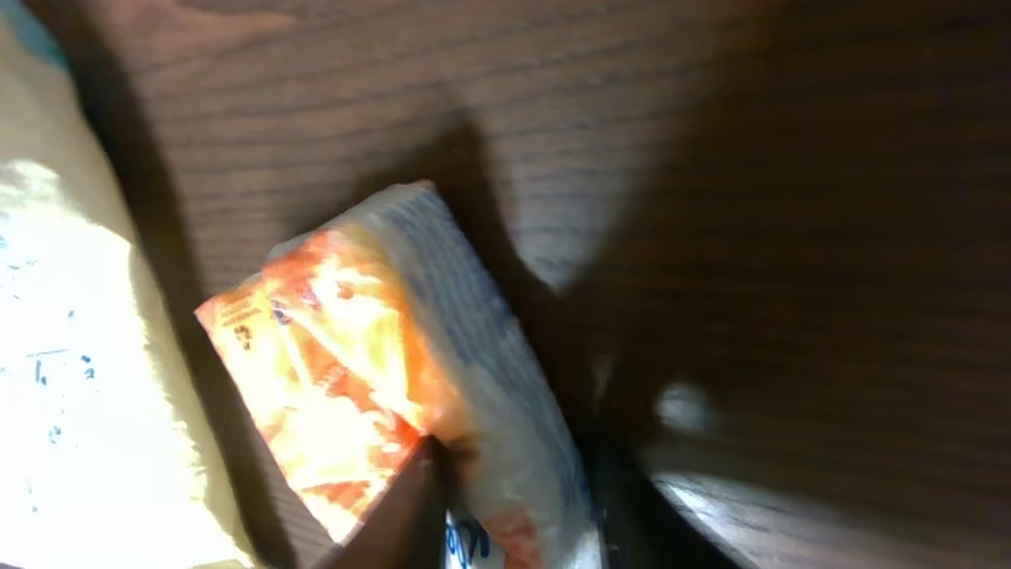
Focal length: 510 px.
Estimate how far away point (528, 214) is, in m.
0.089
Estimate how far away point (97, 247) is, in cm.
11.8
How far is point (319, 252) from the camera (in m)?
0.080
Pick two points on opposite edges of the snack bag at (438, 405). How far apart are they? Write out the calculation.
Physical size ≈ 5.3 cm
Edge pixels: (291, 486), (531, 355)
Apparent size = √((531 − 291)² + (486 − 355)²) = 273 px
